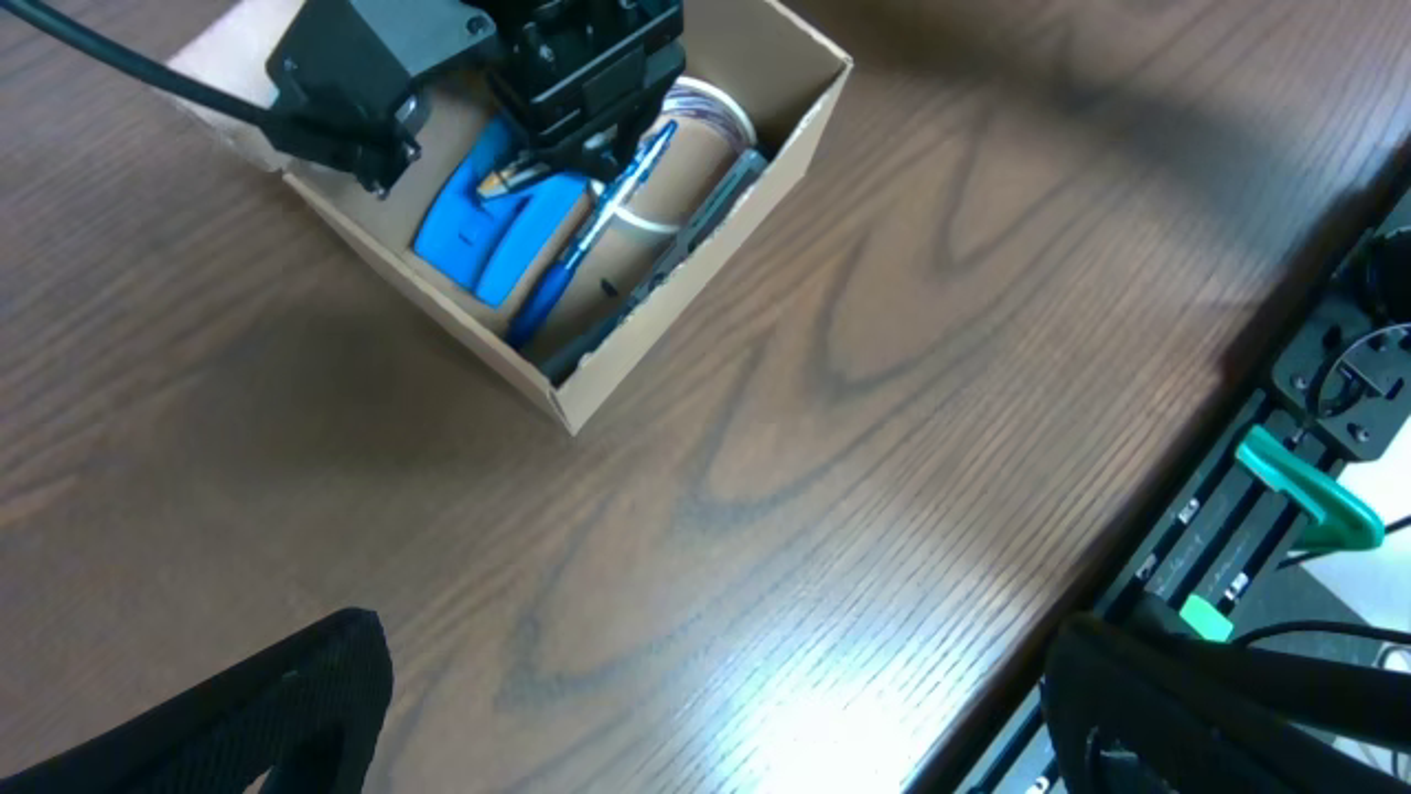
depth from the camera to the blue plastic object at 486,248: 35.3 centimeters
